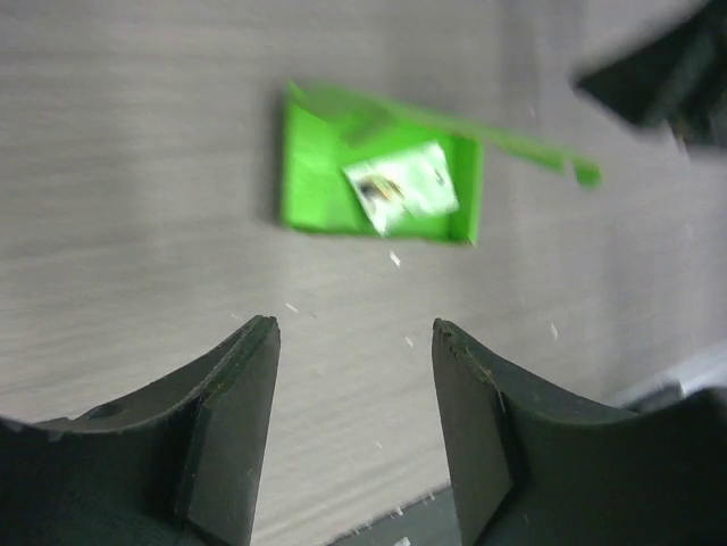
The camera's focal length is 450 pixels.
Is advancing the gripper 400 millimetres enough to take its fingertips past the plastic packet at [410, 181]?
Answer:
yep
is the robot hand on the right or left of the plastic packet at [410, 181] in this shot?
Answer:
left
Is it true that the bright green paper box at [339, 127] is more than 14 millimetres off the gripper's pointing axis?
Answer:
yep
After the gripper moves 70 millimetres in its pointing direction, are the fingertips beyond the point level with the bright green paper box at [339, 127]?
Answer:
nope
